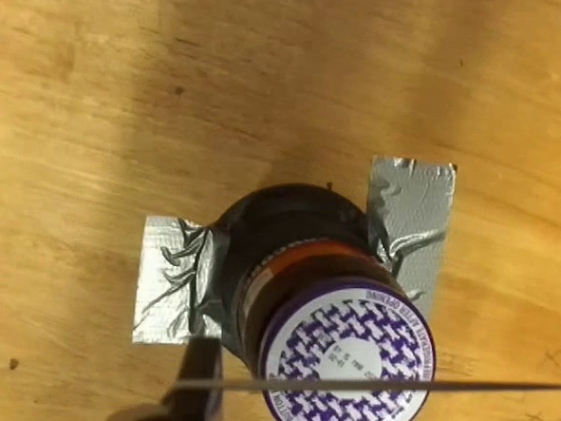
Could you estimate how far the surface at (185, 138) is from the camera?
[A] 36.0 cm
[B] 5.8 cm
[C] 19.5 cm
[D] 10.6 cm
A
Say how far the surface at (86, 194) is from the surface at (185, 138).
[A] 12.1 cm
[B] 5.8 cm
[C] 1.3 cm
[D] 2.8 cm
B
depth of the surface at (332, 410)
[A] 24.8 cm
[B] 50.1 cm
A
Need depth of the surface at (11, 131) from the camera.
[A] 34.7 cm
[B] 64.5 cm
A
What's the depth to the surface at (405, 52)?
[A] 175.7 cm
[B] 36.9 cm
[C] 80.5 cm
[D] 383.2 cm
B
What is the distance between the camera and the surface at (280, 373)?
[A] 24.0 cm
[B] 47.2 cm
A
